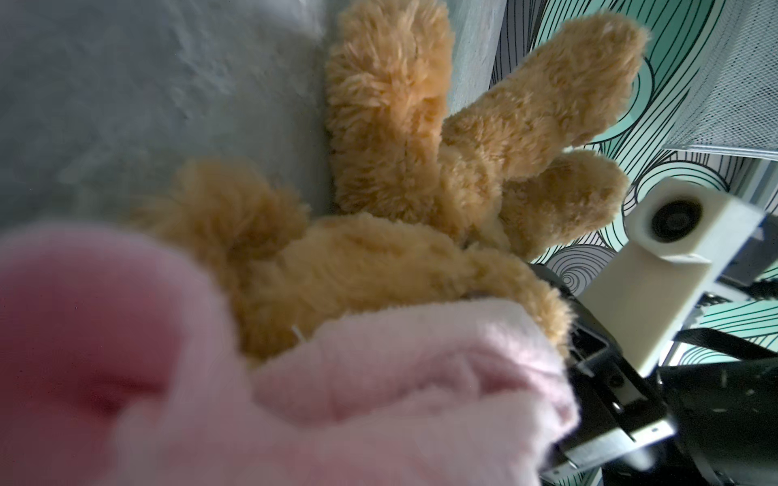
Q1. Along the line the hand is pointing, how far ahead of the fingertips does the teddy bear near [458, 195] lie?
[A] 0.255 metres [B] 0.117 metres [C] 0.054 metres
A1. [C] 0.054 metres

Q2. Is the teddy bear near [458, 195] on the gripper's line, within 0.03 metres?
[A] Yes [B] No
A2. [B] No

